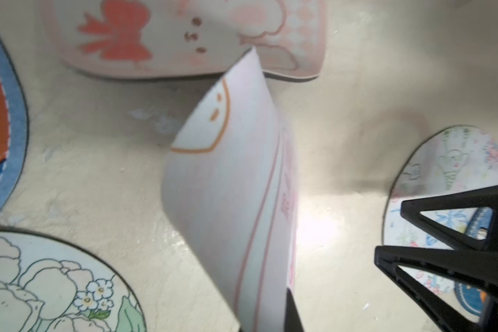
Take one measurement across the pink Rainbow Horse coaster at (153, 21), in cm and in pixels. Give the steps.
True size: about 17.6 cm
Edge pixels: (44, 22), (325, 22)
Apparent size = 325 - 44 = 281 px
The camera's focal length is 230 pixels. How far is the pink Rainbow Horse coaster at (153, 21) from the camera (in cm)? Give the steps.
Depth = focal length * true size / apparent size = 230 * 17.6 / 281 = 14.4 cm
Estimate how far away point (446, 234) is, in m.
0.195
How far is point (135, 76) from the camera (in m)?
0.151
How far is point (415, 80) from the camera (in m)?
0.210
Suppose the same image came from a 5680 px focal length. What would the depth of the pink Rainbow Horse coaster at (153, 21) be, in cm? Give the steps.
Depth = focal length * true size / apparent size = 5680 * 17.6 / 281 = 355.8 cm
